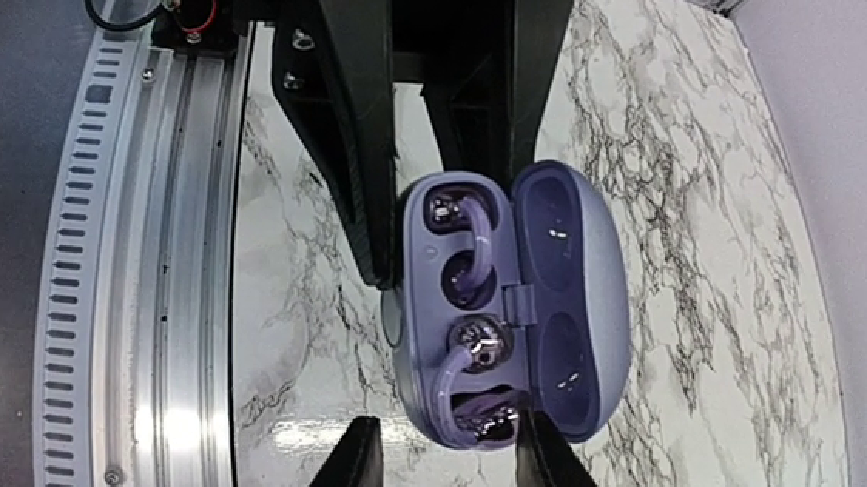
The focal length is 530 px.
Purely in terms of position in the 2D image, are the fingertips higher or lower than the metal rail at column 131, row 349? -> Lower.
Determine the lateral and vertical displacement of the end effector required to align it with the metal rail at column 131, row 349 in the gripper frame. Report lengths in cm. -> Left by 19.1 centimeters / down by 12.8 centimeters.
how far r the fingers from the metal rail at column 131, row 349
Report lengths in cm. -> Approx. 26.7 centimeters.
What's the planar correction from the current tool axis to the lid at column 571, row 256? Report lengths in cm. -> Right by 2.5 centimeters / up by 2.4 centimeters.
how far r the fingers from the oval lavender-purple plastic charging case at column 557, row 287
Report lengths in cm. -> Approx. 3.9 centimeters.
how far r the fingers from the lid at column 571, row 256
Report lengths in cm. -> Approx. 4.4 centimeters.
